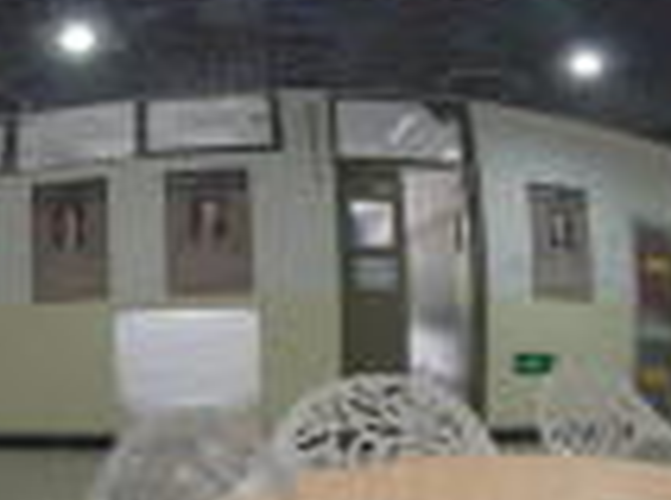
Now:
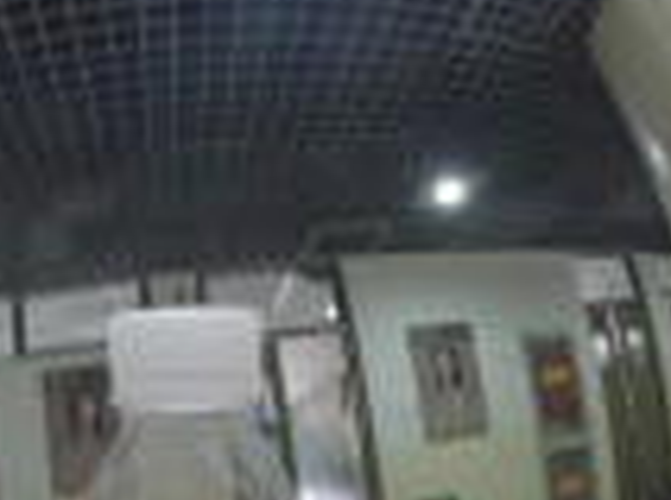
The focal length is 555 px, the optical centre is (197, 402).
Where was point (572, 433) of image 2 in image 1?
[665, 326]
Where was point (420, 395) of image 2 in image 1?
[533, 249]
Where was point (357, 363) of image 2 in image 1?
[476, 205]
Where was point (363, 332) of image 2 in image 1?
[486, 175]
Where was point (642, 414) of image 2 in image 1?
out of view
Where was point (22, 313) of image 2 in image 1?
[145, 116]
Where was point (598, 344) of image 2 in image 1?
out of view
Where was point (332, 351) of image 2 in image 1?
[452, 189]
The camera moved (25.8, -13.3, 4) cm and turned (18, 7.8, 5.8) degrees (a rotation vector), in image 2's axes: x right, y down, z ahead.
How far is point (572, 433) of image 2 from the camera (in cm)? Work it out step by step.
Match in image 1: (665, 326)
Lens distortion: too large to triangulate
Estimated depth ≈ 402.0 cm
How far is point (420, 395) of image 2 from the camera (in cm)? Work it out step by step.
Match in image 1: (533, 249)
Lens distortion: too large to triangulate
Estimated depth ≈ 403.3 cm
